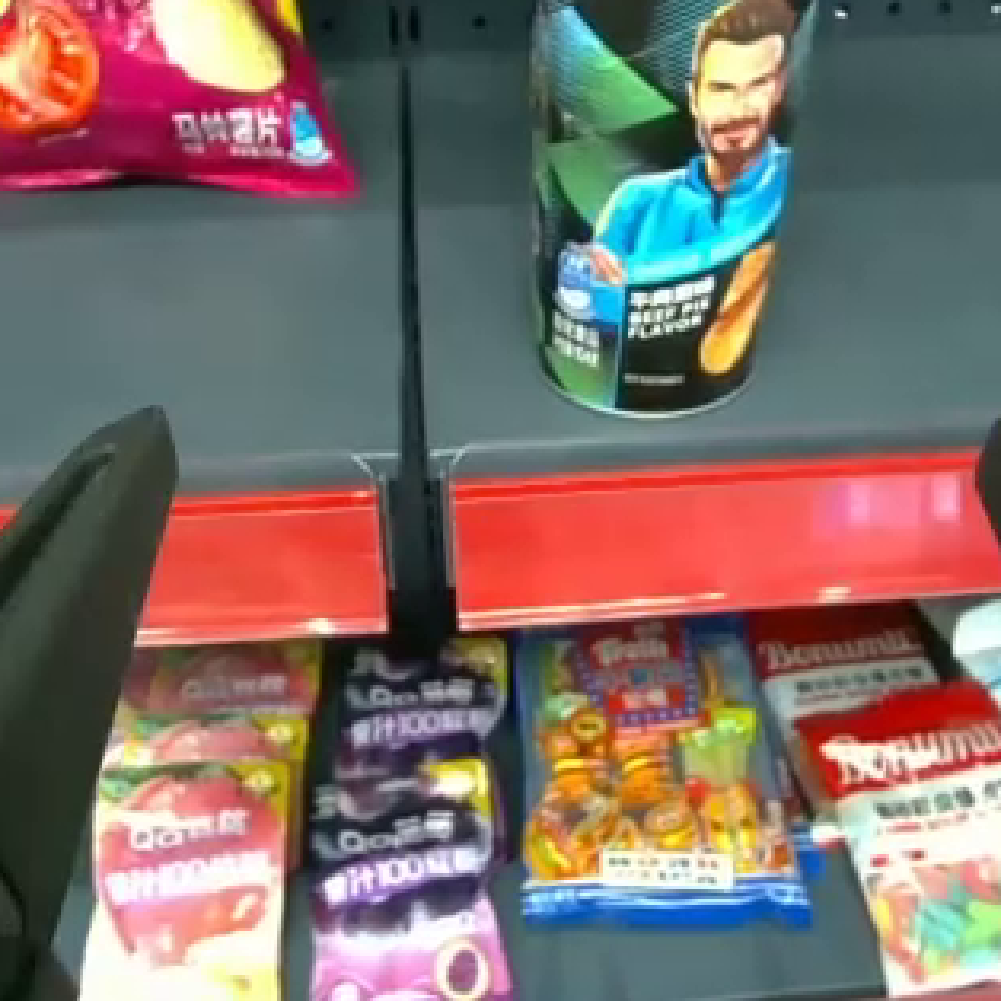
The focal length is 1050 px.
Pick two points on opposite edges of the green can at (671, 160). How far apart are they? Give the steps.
Physical size ≈ 5.9 cm
Edges: (537, 160), (789, 160)
Size in the image = 789 − 537 = 252 px
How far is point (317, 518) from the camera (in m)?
0.265
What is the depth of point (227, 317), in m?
0.324
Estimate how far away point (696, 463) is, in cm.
27.2
